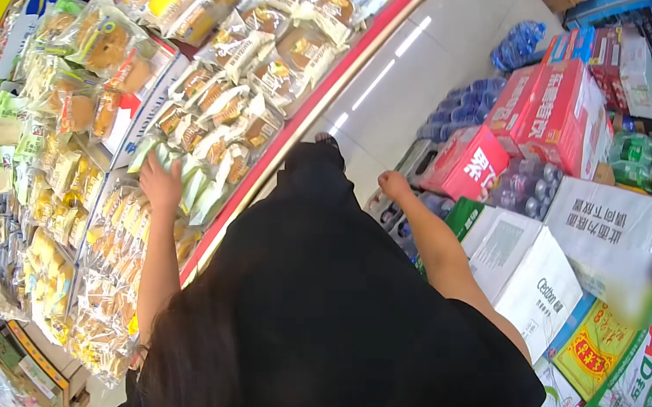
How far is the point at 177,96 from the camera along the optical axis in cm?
46.6

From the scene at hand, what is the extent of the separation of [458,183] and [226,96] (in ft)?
2.27

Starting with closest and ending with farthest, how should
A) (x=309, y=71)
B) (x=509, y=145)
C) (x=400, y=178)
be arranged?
(x=309, y=71) → (x=400, y=178) → (x=509, y=145)

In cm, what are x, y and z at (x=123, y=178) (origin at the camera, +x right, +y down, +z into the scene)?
(-46.4, -6.2, 48.6)

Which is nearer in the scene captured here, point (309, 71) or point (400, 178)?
point (309, 71)

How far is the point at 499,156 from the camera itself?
0.75 m

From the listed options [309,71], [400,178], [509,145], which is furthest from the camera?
[509,145]

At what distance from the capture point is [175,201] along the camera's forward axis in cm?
44.5

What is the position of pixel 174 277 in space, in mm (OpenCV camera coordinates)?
(-258, 128, 394)

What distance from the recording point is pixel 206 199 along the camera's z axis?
0.50m

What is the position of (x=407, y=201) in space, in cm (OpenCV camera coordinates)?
(16.7, -0.4, 52.7)

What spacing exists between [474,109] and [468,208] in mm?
577

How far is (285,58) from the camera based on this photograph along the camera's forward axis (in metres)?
0.51

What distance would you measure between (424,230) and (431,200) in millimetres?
431

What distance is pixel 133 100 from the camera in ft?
1.46

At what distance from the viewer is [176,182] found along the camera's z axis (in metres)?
0.46

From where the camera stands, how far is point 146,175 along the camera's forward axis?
1.497 feet

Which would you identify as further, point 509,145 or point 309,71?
point 509,145

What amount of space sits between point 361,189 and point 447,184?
2.108 feet

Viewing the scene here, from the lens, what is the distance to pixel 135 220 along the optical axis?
1.552 feet

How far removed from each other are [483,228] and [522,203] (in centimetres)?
23.5

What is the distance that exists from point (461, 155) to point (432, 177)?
0.13 m
